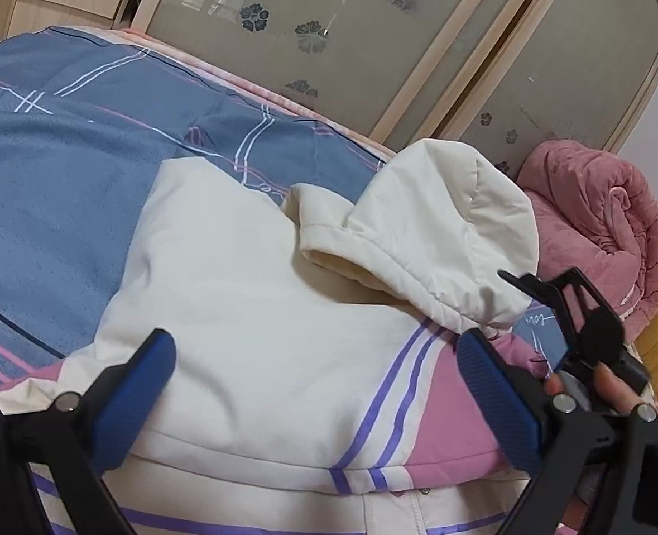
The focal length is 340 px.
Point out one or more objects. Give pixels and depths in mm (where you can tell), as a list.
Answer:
- jacket (225, 324): 171 mm
- glass-fronted wardrobe (370, 17)
- rolled pink quilt (605, 224): 709 mm

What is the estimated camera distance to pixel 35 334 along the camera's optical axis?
140 millimetres

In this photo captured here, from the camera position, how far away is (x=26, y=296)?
5.78 inches

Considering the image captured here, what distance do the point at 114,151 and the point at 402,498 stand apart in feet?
1.253

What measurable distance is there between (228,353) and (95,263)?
12.2 centimetres

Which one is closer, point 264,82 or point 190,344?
point 190,344

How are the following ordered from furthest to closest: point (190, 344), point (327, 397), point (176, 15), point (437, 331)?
point (176, 15)
point (437, 331)
point (327, 397)
point (190, 344)

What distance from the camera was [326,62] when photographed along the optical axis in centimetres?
82.3

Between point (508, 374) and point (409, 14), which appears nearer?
point (508, 374)

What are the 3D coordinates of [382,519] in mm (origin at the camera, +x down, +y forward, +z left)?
(172, 185, -37)

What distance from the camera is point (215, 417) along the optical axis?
138 millimetres

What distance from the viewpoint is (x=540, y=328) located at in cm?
64.0

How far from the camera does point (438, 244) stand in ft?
0.879

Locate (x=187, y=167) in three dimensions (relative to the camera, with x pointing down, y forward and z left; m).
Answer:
(-0.073, 0.233, 0.105)

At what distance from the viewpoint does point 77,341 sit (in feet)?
0.520

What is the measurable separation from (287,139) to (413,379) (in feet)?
1.567

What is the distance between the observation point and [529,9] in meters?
0.729

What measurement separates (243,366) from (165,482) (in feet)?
0.245
